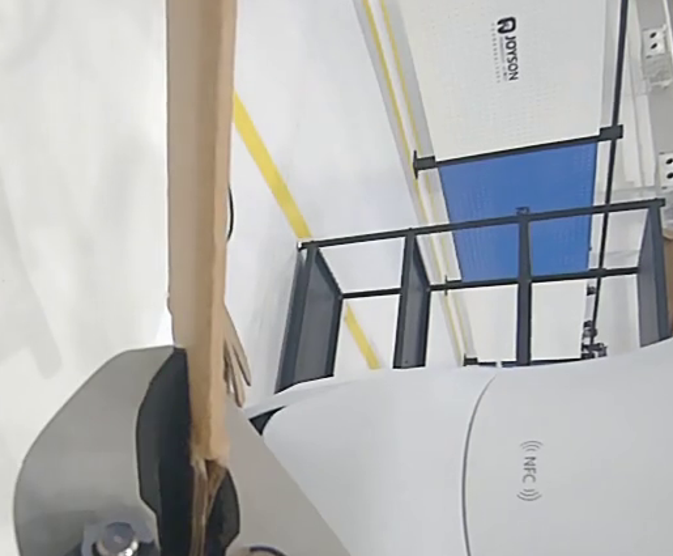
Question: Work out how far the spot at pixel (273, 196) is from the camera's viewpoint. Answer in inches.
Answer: 85

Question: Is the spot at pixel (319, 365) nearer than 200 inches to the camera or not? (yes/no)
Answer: Yes

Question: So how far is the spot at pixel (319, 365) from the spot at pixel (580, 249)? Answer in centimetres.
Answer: 159

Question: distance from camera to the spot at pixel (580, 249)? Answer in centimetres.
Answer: 326

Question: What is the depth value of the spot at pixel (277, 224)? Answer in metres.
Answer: 2.15

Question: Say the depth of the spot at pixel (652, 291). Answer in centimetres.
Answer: 190

